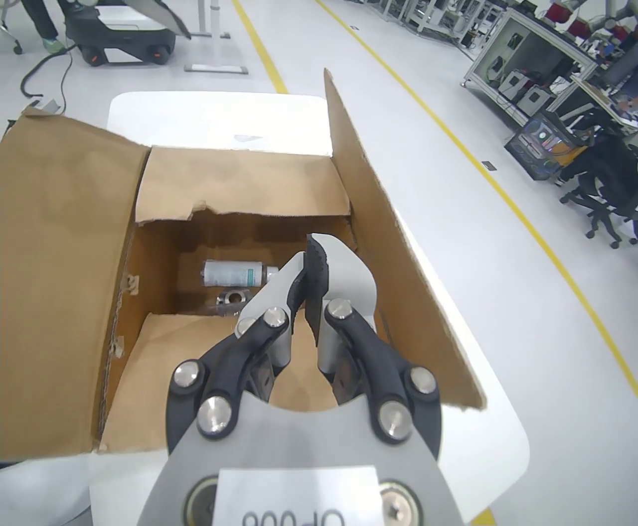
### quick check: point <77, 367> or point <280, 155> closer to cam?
point <77, 367>

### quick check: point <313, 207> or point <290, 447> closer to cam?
point <290, 447>

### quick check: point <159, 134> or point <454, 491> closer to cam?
point <454, 491>

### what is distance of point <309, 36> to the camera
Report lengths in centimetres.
248

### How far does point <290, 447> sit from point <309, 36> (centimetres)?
347

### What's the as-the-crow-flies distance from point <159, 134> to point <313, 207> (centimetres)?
46

